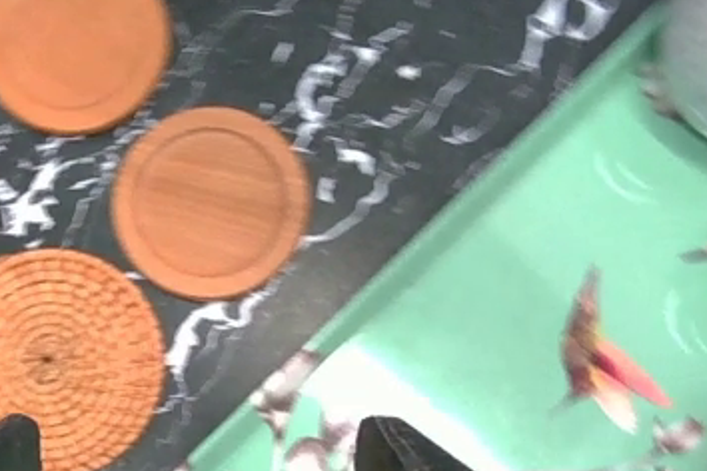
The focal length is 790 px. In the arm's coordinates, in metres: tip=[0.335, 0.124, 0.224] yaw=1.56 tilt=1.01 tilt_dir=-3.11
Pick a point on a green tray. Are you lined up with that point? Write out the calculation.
Green tray: pixel (498, 314)
Spot straight below the gripper: (242, 435)
Gap right in the image ≈ 0.114 m
Gap up in the image ≈ 0.052 m
Image right, in the arm's axes = (cos(yaw), sin(yaw)) = (cos(1.56), sin(1.56)) = (0.011, 1.000)
Image up, in the arm's axes = (-sin(yaw), cos(yaw)) = (-1.000, 0.011)
Move = gap right × image right + gap up × image up = 0.114 × (0.011, 1.000) + 0.052 × (-1.000, 0.011) = (-0.051, 0.115) m
Goal = tip + move = (0.335, 0.124) + (-0.051, 0.115) = (0.284, 0.239) m
Length of the move = √((-0.051)² + 0.115²) = 0.126 m
Lined up (within 0.02 m)? 0.126 ≥ 0.02, so no
